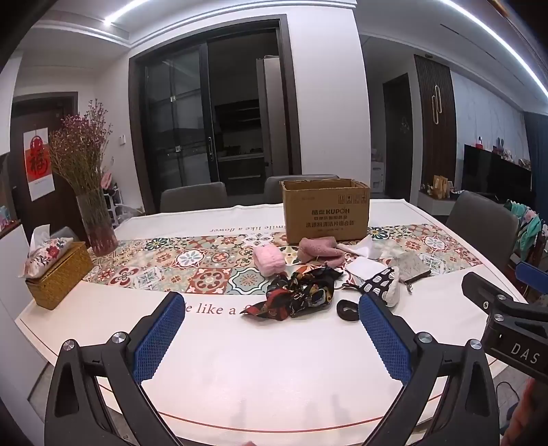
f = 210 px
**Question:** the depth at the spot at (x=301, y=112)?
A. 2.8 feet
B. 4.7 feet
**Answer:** B. 4.7 feet

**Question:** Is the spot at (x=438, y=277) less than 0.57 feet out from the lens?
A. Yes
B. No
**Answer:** B. No

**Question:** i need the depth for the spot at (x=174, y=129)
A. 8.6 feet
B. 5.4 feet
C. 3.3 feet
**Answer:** B. 5.4 feet

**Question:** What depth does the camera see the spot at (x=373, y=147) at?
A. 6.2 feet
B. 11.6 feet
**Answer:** B. 11.6 feet

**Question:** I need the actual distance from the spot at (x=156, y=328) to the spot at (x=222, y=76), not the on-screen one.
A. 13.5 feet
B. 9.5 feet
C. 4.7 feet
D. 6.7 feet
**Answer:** A. 13.5 feet

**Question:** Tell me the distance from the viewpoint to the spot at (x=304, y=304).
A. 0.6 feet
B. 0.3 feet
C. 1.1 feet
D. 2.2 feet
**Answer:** C. 1.1 feet

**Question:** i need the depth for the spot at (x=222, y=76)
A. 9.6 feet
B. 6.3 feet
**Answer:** A. 9.6 feet

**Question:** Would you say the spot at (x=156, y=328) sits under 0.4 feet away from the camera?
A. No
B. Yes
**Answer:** B. Yes

